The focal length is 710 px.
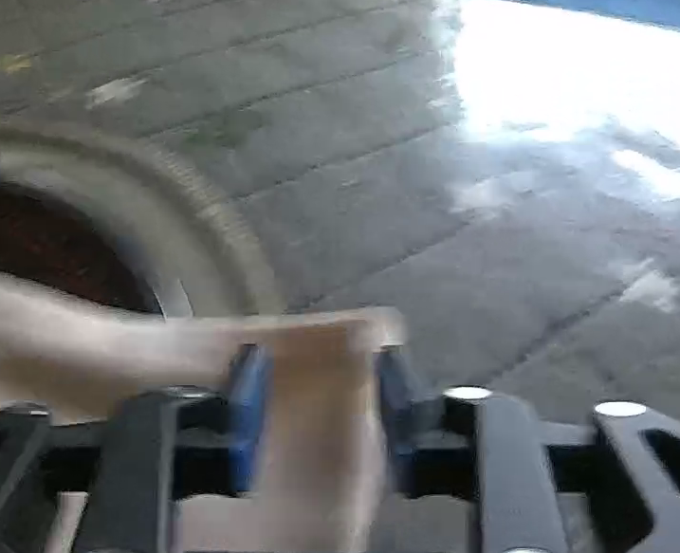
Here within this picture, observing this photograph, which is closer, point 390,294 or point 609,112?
point 390,294

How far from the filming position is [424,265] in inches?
9.78

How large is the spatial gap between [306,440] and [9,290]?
12.4cm

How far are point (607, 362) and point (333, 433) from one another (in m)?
0.095

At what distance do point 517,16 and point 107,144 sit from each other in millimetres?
248

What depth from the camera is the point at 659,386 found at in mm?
211

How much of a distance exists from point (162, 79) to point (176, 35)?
0.151 ft

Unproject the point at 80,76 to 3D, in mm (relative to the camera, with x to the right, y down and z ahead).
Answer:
(-133, -100, 332)

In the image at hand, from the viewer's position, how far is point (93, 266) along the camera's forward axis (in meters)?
0.246

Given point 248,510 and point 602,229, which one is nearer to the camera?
point 248,510

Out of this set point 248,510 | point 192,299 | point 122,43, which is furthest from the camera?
point 122,43

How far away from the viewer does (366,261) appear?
24.9 centimetres

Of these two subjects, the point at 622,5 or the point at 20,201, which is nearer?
the point at 20,201

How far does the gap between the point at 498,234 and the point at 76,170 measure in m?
0.175

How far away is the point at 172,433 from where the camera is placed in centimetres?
8.7

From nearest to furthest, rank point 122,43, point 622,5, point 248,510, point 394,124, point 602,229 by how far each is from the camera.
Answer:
1. point 248,510
2. point 602,229
3. point 394,124
4. point 122,43
5. point 622,5

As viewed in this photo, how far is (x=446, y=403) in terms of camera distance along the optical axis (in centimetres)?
10.1

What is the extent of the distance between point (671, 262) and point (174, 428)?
0.220 m

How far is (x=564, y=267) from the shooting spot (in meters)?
0.248

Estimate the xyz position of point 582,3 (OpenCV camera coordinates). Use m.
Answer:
(0.447, -0.485, 1.155)

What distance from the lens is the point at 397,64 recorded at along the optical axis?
34.2cm

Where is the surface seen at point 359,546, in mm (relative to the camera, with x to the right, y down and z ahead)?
(5, 70, 172)

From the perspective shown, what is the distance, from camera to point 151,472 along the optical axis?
75mm
